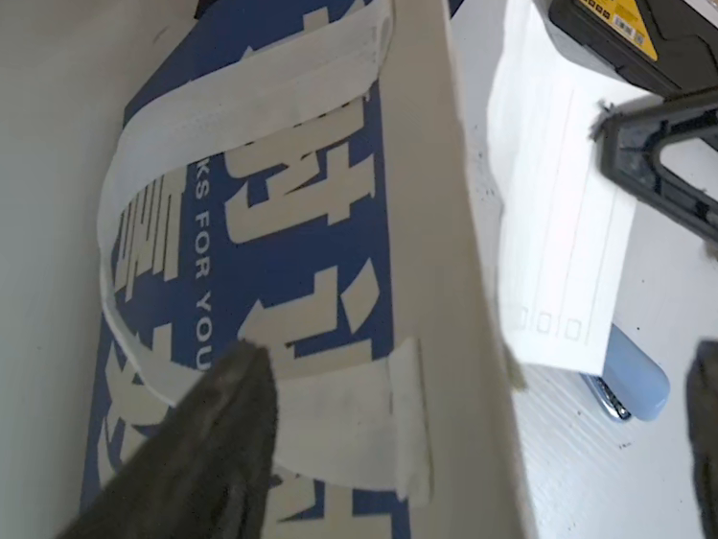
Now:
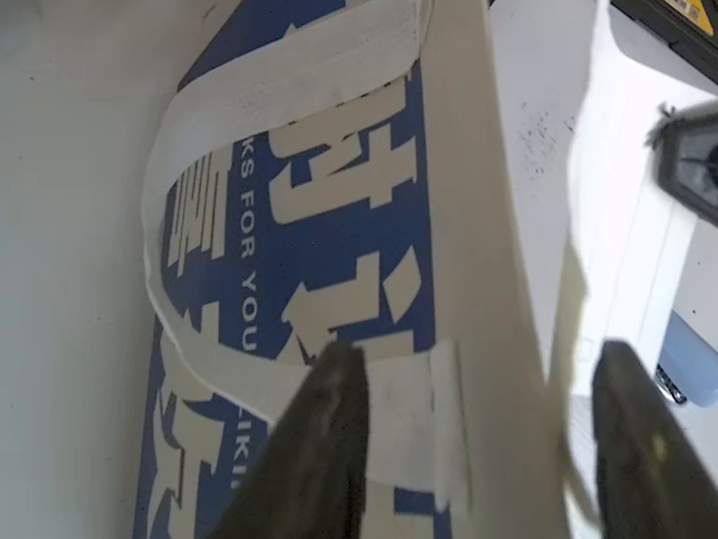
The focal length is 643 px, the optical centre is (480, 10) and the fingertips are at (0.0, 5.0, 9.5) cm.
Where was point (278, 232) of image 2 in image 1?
[233, 252]
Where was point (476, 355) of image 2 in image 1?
[437, 356]
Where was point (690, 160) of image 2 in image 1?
[628, 149]
